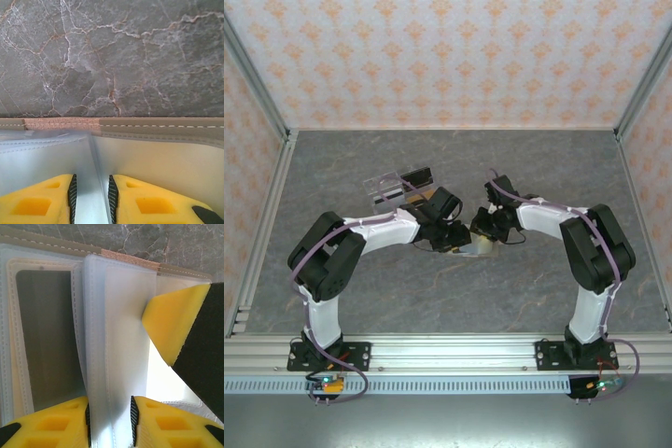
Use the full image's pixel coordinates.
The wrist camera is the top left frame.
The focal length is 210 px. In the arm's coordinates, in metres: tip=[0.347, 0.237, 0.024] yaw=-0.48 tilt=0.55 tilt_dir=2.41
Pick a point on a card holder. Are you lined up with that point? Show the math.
Card holder: at (177, 160)
Spot straight below the gripper: (94, 181)
Offset right in the picture ≈ 0.033 m
Offset up in the picture ≈ 0.019 m
Picture right, in the arm's axes = (cos(yaw), sin(yaw)) = (cos(-0.48), sin(-0.48)) = (0.887, -0.462)
Picture up, in the arm's axes = (-sin(yaw), cos(yaw)) = (0.462, 0.887)
Move = offset right × picture right + offset up × picture up = 0.033 × (0.887, -0.462) + 0.019 × (0.462, 0.887) = (0.038, 0.002) m
Target = tip + move = (0.347, 0.237) + (0.038, 0.002) = (0.385, 0.239) m
Length of the move = √(0.038² + 0.002²) = 0.038 m
Lined up (within 0.02 m)? 0.038 ≥ 0.02, so no
